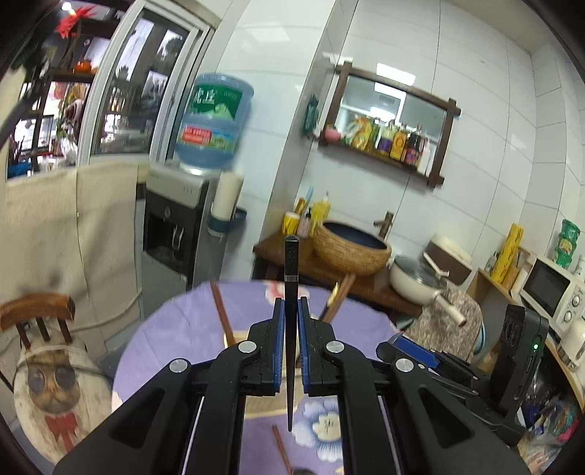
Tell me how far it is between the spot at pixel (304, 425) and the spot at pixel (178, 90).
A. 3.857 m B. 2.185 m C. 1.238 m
C
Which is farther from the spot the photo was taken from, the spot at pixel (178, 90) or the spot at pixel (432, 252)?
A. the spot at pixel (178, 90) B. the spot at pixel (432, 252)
B
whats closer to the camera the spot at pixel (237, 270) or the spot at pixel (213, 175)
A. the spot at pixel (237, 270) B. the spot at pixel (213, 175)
B
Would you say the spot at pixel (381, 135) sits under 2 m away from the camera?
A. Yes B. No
A
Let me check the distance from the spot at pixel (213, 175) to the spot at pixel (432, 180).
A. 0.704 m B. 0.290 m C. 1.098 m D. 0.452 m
C
